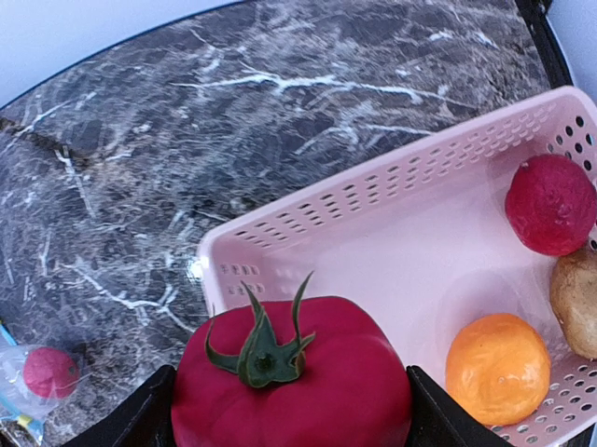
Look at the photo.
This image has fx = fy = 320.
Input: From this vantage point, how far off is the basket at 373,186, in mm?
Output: 207 mm.
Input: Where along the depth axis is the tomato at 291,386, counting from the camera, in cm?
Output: 7.4 cm.
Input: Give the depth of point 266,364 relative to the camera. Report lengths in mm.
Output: 78 mm.
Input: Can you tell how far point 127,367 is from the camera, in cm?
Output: 29.1 cm.
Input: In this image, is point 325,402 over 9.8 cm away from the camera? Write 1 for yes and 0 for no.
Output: 0
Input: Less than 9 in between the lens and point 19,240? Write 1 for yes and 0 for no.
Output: 0
